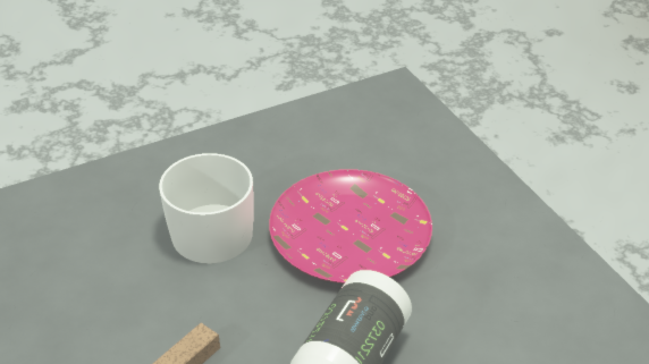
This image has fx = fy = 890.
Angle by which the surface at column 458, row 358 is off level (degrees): 0
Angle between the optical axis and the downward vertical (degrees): 49
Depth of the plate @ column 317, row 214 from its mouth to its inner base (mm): 12
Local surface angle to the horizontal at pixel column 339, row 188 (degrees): 20
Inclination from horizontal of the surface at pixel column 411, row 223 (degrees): 20
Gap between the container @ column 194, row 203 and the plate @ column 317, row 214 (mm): 14
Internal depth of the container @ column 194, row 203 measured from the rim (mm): 58
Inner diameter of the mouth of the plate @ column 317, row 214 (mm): 146
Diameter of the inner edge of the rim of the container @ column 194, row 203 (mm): 76
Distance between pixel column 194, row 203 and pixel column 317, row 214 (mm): 114
